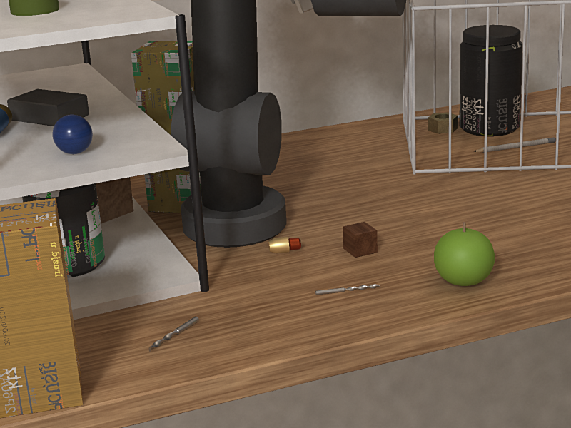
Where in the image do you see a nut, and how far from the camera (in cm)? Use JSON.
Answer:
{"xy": [442, 123], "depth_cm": 154.1}

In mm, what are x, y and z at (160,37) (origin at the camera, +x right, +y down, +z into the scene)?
(-188, -267, 1581)

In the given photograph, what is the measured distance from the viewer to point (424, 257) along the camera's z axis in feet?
3.748

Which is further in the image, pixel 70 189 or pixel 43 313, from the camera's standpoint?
pixel 70 189

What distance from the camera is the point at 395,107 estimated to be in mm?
1765

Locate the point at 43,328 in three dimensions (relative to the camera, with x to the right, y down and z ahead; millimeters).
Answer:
(-199, 94, 863)

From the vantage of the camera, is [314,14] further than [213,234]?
Yes

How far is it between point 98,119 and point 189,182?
159 millimetres

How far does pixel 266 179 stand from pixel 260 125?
25.1 cm

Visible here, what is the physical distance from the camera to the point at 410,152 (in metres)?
1.459

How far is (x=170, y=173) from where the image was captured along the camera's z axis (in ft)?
4.217

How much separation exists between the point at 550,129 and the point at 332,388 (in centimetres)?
65.5

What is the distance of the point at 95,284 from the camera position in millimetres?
1094

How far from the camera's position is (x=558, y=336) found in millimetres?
2066

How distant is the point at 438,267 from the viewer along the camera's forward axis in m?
1.060

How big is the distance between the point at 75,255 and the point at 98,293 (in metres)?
0.055

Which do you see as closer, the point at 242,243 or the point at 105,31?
the point at 105,31

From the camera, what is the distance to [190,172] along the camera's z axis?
3.421 ft

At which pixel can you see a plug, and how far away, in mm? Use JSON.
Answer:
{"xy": [284, 245], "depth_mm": 1163}
